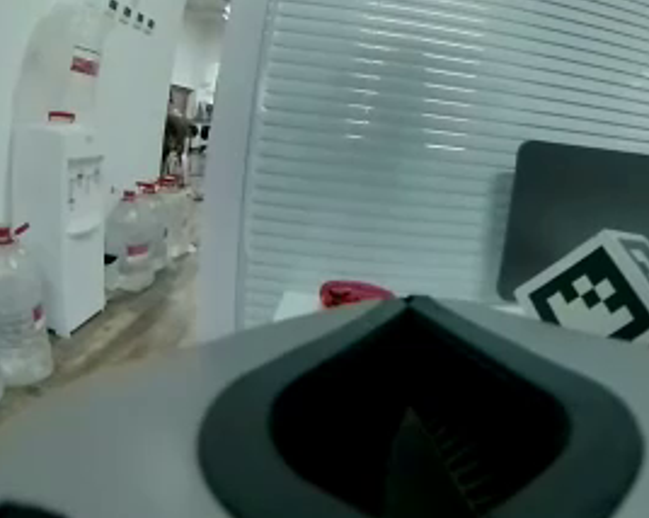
> please estimate depth for the spot at (156, 37)
I need it in meters. Format: JSON
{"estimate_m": 1.969}
> Tell me which of the spot at (594, 8) and the spot at (158, 165) sits nearer to the lens. Format: JSON
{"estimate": "spot at (594, 8)"}
> the depth at the spot at (274, 93)? I need it in meters. Format: JSON
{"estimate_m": 0.476}
> How far does the camera sit from the spot at (504, 180)? I need it in meters. Format: JSON
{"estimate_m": 0.492}
> Of the spot at (233, 221) and the spot at (582, 315), which sits deeper in the scene? Format: JSON
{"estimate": "spot at (233, 221)"}
